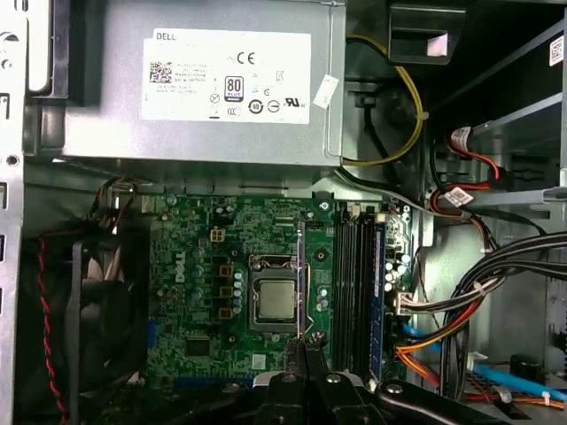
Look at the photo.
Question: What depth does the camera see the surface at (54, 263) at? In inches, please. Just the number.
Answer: 6.3

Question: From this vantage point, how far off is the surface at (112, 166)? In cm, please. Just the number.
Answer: 18.7

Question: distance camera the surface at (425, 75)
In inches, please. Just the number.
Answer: 11.6

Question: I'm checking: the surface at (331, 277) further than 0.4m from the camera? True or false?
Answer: False.

